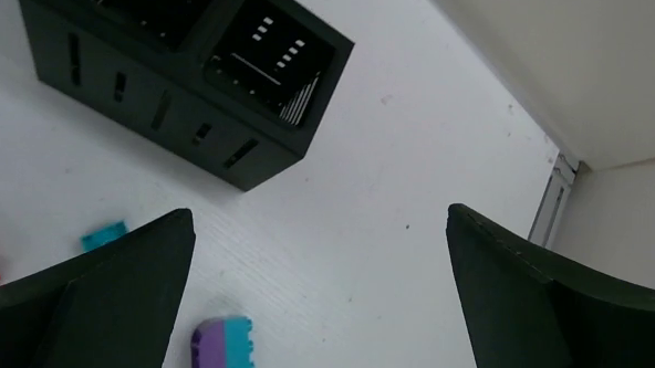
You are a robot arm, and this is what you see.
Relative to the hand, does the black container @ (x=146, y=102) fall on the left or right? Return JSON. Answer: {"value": "left"}
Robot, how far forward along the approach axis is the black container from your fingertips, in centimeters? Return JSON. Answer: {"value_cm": 14.4}
